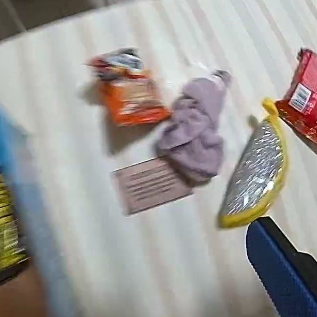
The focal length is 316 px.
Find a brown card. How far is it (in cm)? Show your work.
Pixel: (151, 187)
Opposite edges: (145, 160), (160, 205)
Size in pixels = √((160 − 145)² + (205 − 160)²) = 47 px
Actual size ≈ 5.0 cm
Depth = focal length × actual size / size in pixels = 316 × 5.0 / 47 = 33.6 cm
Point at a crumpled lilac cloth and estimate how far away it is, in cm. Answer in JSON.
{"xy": [195, 128], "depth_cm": 29.8}
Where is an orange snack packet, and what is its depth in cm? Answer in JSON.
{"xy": [130, 92], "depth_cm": 30.5}
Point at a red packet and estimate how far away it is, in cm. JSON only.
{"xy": [314, 97], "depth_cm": 31.4}
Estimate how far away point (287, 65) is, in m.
0.358
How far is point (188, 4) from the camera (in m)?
0.381
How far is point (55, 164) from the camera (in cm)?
33.6
